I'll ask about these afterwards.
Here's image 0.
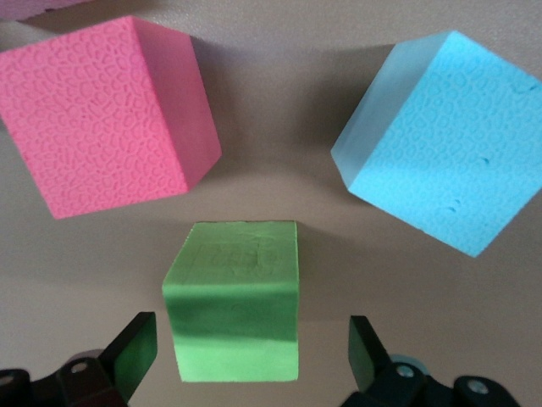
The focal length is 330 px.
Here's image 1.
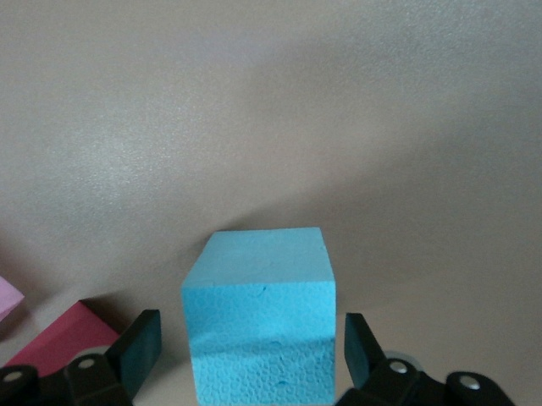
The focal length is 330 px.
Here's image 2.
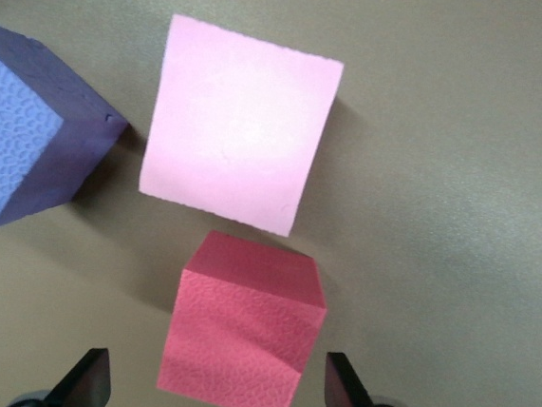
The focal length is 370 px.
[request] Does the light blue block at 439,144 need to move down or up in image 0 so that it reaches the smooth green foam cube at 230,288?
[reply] down
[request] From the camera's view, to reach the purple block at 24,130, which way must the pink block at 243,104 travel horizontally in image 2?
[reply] left
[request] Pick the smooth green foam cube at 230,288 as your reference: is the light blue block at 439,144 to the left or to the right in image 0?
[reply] right
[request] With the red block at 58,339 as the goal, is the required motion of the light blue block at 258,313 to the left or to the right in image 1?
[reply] left
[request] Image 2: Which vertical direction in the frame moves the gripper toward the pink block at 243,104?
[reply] up
